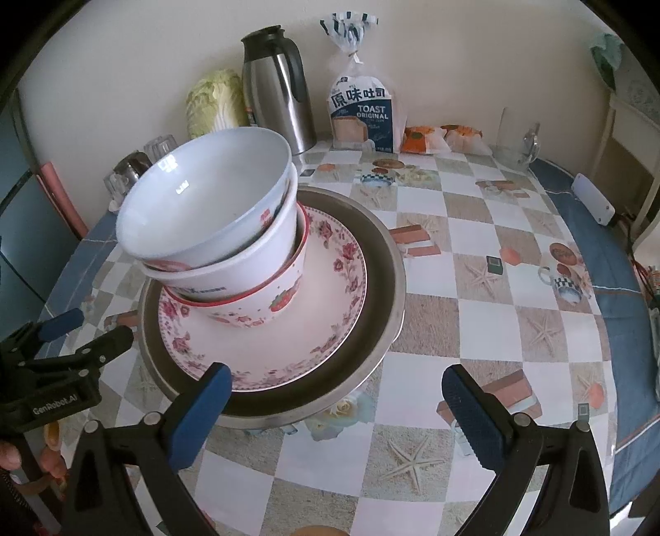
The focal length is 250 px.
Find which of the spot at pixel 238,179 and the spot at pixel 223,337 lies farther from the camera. the spot at pixel 223,337
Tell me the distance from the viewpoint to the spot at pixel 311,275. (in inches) around 8.9 inches
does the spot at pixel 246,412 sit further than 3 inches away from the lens yes
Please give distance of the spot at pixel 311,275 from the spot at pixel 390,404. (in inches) around 5.1 inches
